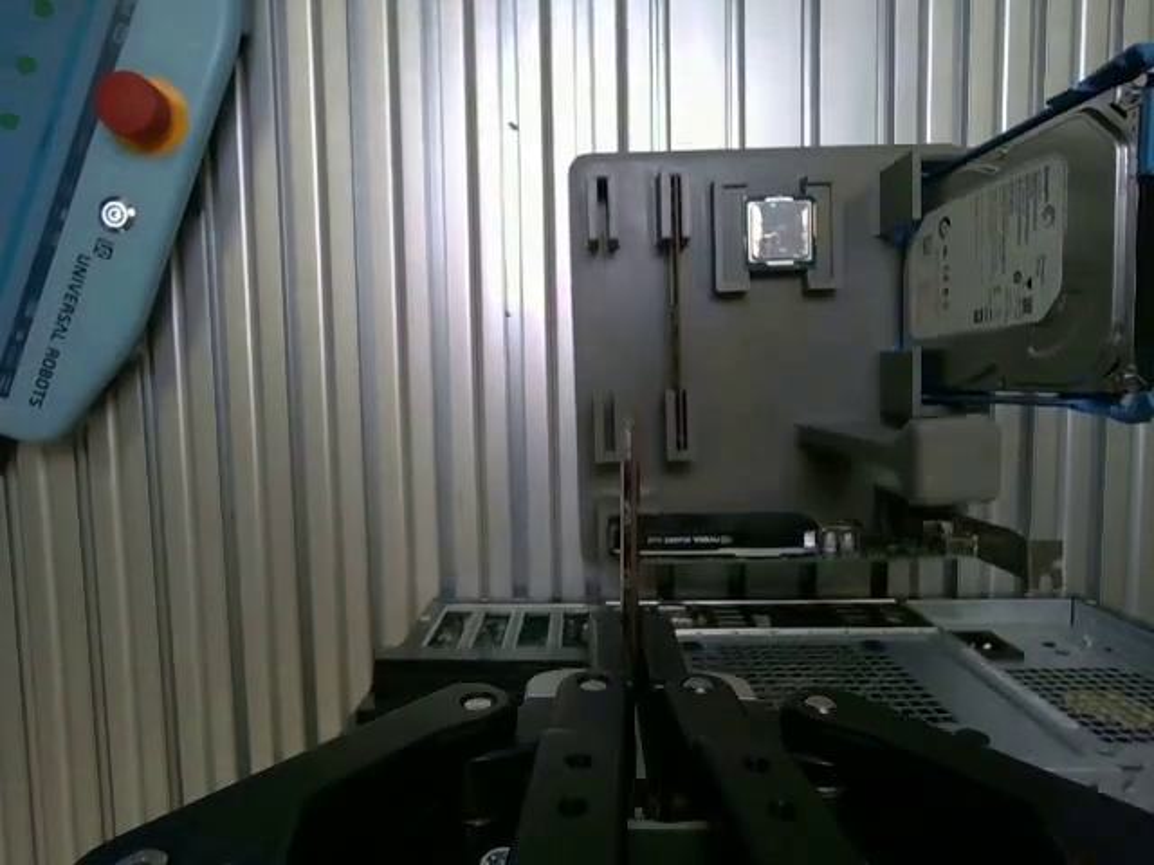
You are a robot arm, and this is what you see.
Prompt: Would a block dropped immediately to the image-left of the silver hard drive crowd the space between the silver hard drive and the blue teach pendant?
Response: Yes.

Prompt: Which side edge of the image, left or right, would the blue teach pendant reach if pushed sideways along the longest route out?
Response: Right.

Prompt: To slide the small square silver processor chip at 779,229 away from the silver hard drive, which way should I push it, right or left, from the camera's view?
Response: Left.

